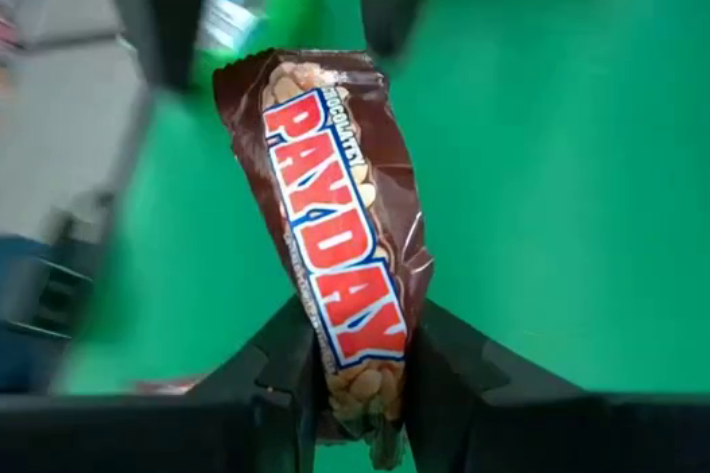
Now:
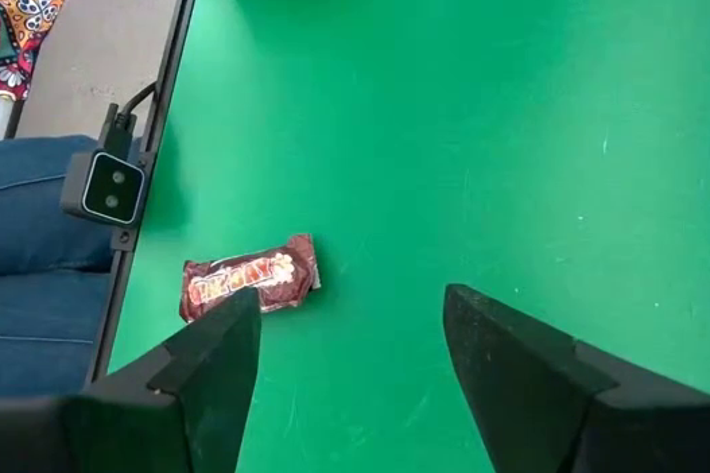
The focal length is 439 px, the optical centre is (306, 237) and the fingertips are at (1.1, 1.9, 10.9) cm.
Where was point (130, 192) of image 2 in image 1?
[70, 304]
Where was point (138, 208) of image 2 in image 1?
[75, 319]
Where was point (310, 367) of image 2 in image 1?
out of view
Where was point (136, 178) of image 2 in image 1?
[79, 289]
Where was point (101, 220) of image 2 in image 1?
[33, 333]
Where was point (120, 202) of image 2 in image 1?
[55, 316]
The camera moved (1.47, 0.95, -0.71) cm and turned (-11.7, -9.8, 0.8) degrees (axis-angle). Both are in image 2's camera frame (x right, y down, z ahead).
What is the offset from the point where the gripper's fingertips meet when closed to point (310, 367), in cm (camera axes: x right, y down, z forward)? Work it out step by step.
In image 1: out of view, so can't triangulate
Depth ≈ 25.7 cm
Right of the camera = (x − centre x) × depth / focal length = (310 − 306) × 25.7 / 439 = 0.2 cm
Down from the camera = (y − centre y) × depth / focal length = (367 − 237) × 25.7 / 439 = 7.6 cm
From the fingertips = (right, down, depth) − fingertips = (0.2, 7.6, 25.7) − (1.1, 1.9, 10.9) = (-0.9, 5.7, 14.8) cm
Between the fingers? no
